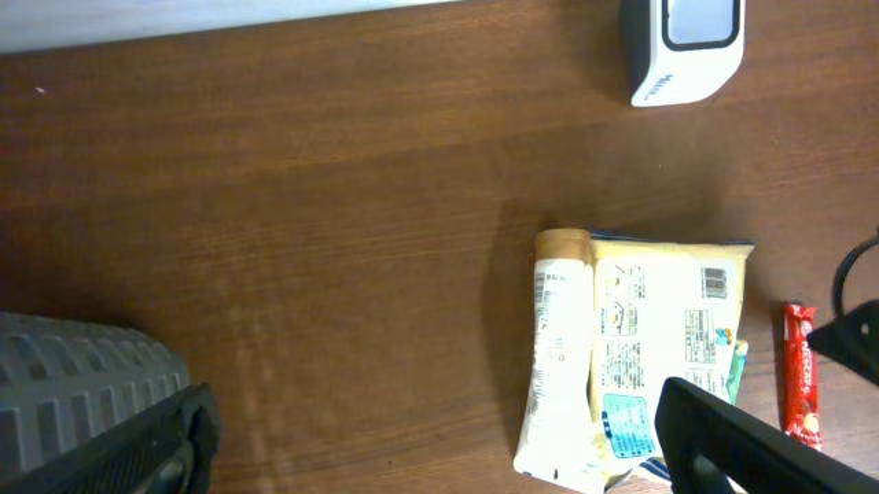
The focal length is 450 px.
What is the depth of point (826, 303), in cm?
43.6
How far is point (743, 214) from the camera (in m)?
0.444
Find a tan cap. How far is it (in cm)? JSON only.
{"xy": [566, 242], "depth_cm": 37.0}
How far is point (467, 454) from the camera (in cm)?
39.1
